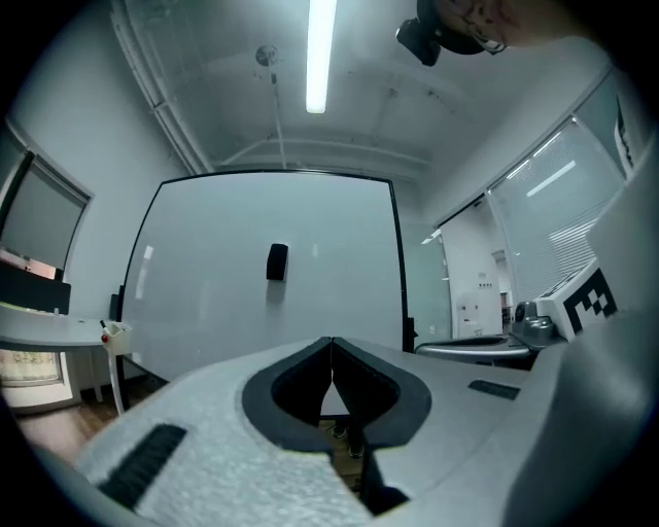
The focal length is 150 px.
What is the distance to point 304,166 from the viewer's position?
7.387 ft

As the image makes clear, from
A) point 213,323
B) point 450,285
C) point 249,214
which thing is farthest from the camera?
point 450,285

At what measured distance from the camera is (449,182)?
170.4 cm

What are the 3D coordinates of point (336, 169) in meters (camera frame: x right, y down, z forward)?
(0.103, -1.516, 2.306)

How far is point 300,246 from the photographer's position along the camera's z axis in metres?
0.478

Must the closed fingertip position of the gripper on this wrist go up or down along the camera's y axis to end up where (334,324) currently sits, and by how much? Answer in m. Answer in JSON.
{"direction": "down", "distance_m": 0.124}

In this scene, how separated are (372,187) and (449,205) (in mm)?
1933

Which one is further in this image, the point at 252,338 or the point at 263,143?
the point at 263,143

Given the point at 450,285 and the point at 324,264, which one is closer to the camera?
the point at 324,264

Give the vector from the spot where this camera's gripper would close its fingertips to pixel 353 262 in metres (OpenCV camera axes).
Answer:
(0.067, -0.051, 0.371)

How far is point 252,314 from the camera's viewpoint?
40.5cm

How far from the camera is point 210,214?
1.565 ft

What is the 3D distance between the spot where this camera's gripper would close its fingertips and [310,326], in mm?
336

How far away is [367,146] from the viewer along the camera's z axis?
195.8 cm

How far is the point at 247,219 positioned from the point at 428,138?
2827 mm

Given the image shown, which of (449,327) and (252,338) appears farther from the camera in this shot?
(449,327)

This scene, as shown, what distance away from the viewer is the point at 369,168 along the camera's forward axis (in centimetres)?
230.5

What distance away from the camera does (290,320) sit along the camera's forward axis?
1.354 ft

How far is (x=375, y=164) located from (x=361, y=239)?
7.923ft

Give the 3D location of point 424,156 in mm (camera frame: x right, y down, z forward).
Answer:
(1615, -1798, 2103)

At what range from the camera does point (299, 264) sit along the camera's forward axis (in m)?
0.462

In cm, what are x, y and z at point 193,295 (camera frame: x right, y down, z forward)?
(-43.5, 10.8, 39.4)

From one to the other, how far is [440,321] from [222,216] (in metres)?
2.417

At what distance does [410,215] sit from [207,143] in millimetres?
3284

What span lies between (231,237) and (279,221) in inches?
6.74

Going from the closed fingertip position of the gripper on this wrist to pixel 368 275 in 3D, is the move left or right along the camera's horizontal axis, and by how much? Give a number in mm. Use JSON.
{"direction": "right", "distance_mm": 111}

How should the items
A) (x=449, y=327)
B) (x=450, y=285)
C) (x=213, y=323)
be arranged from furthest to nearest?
(x=450, y=285), (x=449, y=327), (x=213, y=323)
